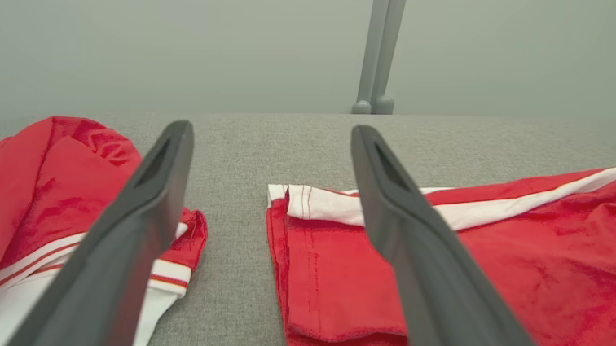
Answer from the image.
Point 431,238: more than 10 cm from the lens or not?
no

In this picture, how far from the camera is point 113,175? [cm] Digits only.
28.1

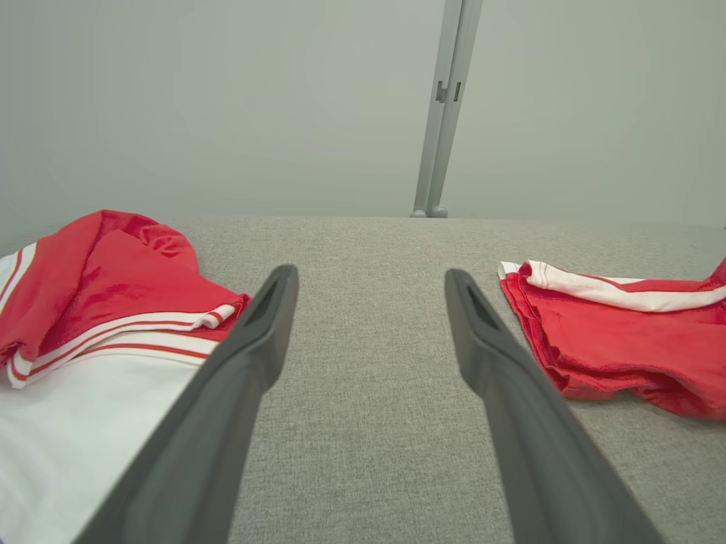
Point 25,474: more than 7.5 cm from the lens or not?
yes

In this picture, how far from the camera is point 712,306? [cm] Digits only.
30.1

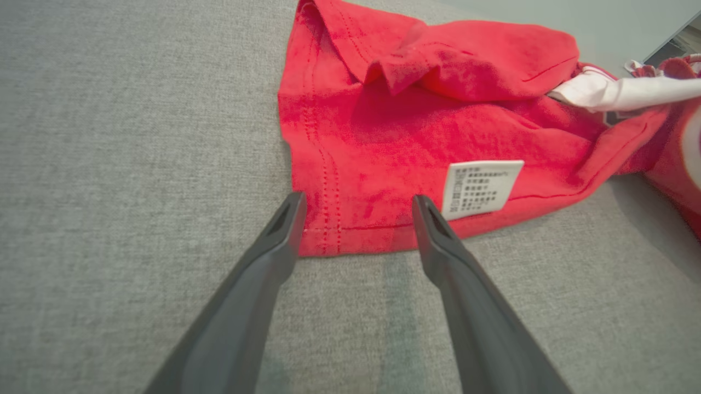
Point 133,137: more than 5 cm from the lens or not?
yes

In this picture, how far from the camera is point 467,274? [cm] Digits only.
7.0

